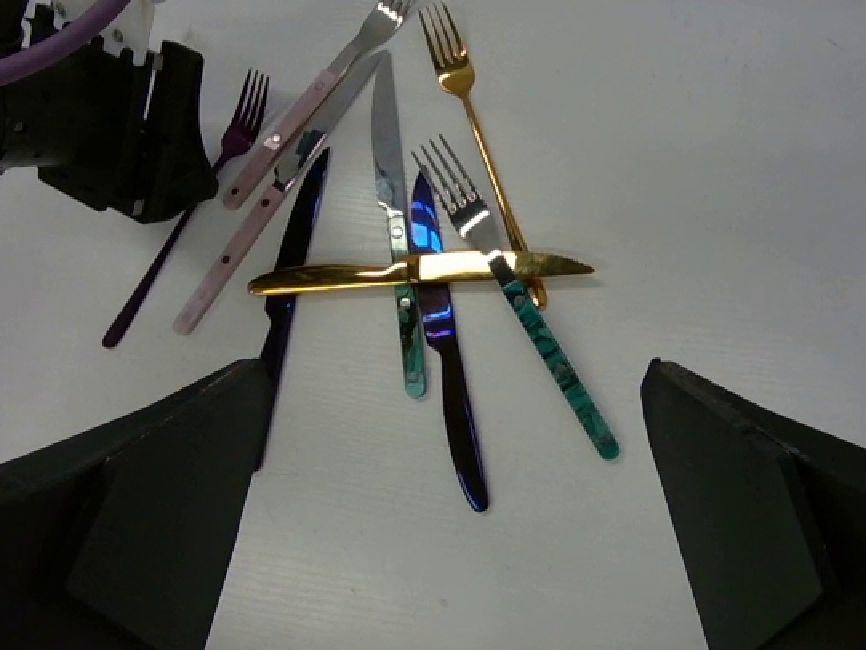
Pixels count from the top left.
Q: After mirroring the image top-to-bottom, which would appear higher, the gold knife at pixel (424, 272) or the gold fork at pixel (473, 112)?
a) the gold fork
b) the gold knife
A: b
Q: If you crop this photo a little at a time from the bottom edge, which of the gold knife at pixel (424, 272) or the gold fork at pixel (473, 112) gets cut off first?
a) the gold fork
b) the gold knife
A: b
